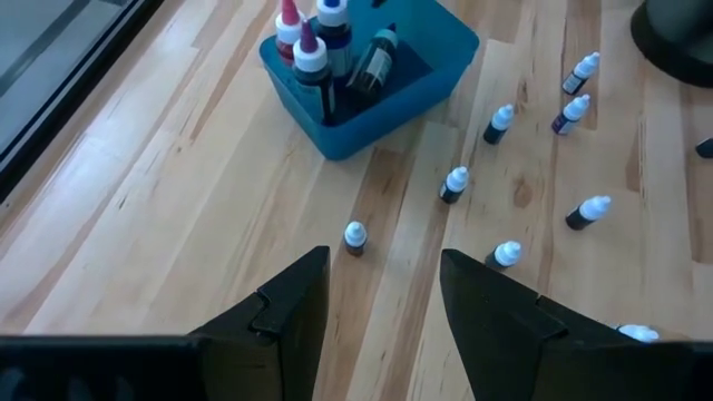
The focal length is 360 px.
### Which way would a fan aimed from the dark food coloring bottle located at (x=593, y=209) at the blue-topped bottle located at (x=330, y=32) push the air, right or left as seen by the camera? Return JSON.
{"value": "left"}

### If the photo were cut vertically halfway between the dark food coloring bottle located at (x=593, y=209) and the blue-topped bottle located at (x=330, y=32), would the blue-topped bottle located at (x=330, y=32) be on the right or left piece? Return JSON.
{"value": "left"}

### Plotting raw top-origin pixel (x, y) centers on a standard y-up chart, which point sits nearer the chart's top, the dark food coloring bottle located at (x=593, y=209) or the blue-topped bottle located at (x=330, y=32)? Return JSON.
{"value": "the dark food coloring bottle"}

